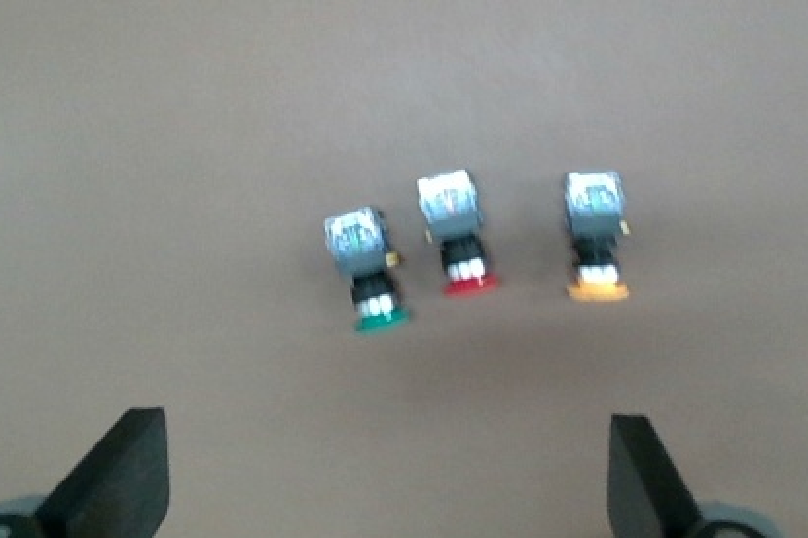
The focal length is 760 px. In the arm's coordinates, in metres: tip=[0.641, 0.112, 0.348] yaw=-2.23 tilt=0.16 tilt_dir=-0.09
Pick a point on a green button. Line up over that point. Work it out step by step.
Green button: at (367, 262)
Where the gripper would land: (467, 259)
Offset right in the picture ≈ -0.065 m
Offset up in the picture ≈ -0.001 m
Picture right, in the arm's axes = (cos(yaw), sin(yaw)) = (cos(-2.23), sin(-2.23)) = (-0.612, -0.790)
Picture up, in the arm's axes = (-sin(yaw), cos(yaw)) = (0.790, -0.612)
Move = offset right · picture right + offset up · picture up = -0.065 · (-0.612, -0.790) + (-0.001) · (0.790, -0.612) = (0.039, 0.052) m
New position = tip + move = (0.641, 0.112) + (0.039, 0.052) = (0.680, 0.164) m
Length of the move = √(0.039² + 0.052²) = 0.065 m
Lined up to begin with (within 0.02 m)? 0.065 ≥ 0.02, so no
